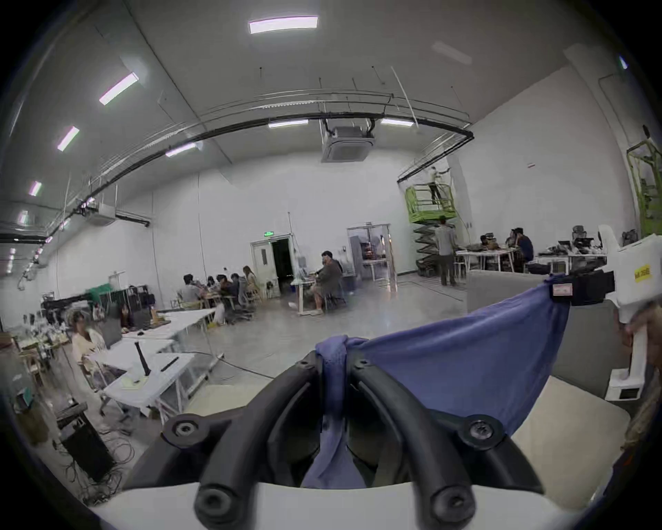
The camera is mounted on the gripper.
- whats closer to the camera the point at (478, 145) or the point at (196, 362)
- the point at (196, 362)
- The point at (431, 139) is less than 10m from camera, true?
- yes
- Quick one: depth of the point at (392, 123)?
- 5.11m
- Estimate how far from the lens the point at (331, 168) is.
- 6.87m
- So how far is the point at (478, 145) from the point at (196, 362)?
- 9.83m
